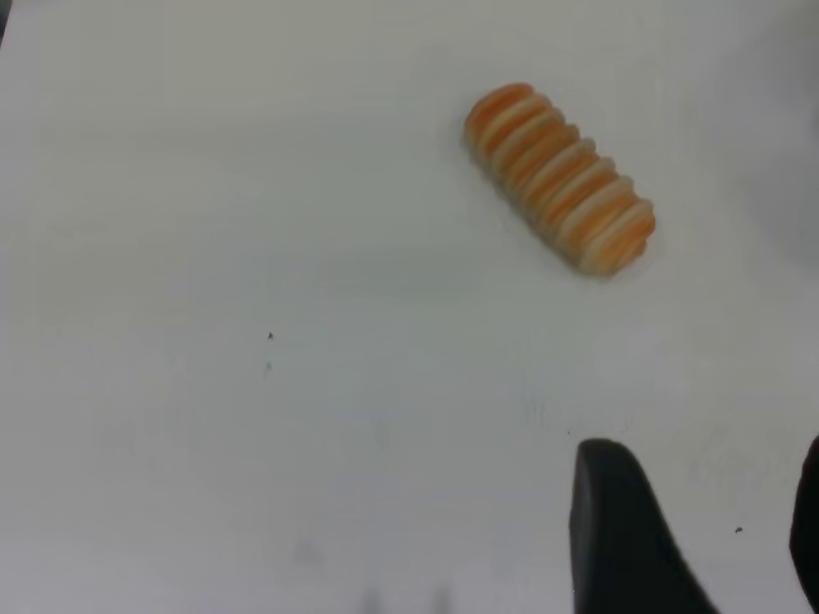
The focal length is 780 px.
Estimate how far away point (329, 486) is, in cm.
45.3
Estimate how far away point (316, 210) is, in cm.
52.0
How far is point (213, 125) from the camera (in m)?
0.542
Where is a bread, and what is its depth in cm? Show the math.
Position in the image: (561, 178)
Edge pixels: (478, 101), (635, 258)
Size in the image = sqrt((635 - 478)^2 + (258 - 101)^2) = 222 px
Physical size: about 14.5 cm
Depth = focal length * physical size / size in the image = 780 * 14.5 / 222 = 50.9 cm
